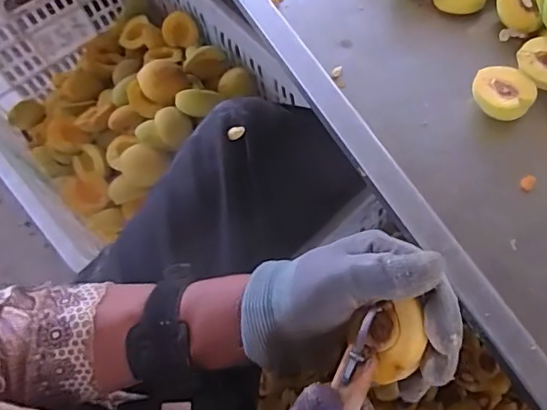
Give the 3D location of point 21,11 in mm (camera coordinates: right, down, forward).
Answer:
(-406, -321, 919)

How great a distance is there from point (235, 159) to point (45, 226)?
0.943 feet

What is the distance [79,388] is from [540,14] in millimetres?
534

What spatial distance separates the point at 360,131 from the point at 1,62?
754 mm

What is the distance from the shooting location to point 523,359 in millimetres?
347

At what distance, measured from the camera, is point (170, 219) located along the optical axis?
505mm

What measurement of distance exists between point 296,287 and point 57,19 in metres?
0.855

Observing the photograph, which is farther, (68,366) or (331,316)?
(68,366)

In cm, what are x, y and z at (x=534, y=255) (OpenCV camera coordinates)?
(22.8, 4.4, 42.8)

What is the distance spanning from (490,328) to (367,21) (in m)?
0.371

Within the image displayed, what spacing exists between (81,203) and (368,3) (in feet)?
1.667

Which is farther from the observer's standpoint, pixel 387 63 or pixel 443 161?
pixel 387 63

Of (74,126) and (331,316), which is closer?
(331,316)

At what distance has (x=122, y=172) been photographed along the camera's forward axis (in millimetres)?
782

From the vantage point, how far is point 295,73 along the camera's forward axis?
19.36 inches

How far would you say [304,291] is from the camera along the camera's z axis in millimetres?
298

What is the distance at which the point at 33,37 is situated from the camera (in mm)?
961

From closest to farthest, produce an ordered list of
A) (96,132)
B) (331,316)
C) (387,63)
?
(331,316) → (387,63) → (96,132)

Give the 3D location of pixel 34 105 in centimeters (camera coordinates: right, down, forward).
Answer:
(-40.9, -17.8, 98.7)

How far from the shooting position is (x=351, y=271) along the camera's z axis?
287 millimetres

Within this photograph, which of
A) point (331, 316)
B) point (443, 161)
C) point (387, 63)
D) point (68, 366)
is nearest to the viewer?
point (331, 316)

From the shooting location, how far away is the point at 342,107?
0.468m

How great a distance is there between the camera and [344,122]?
465mm
